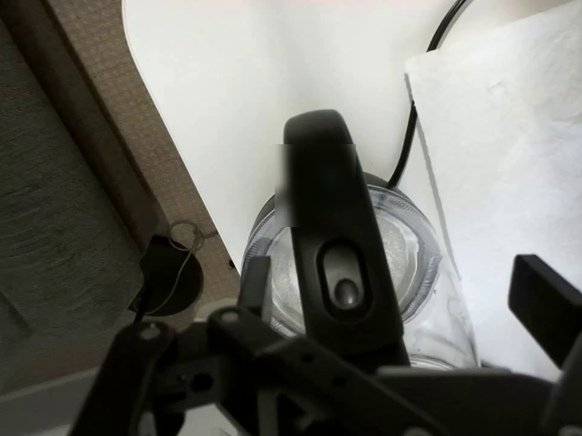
Seen from the camera, the spot at pixel x=287, y=355 lies at a depth of 92 mm.
From the viewpoint of this photo, the spot at pixel x=111, y=226 is 849 mm away.
Of the pair the spot at pixel x=448, y=168 and the spot at pixel x=11, y=201, the one farther out is the spot at pixel x=11, y=201.
Looking through the camera, the spot at pixel x=125, y=118 is about 1076 mm away.
Of the spot at pixel x=348, y=317 and the spot at pixel x=20, y=240, the more remote from the camera is the spot at pixel x=20, y=240.
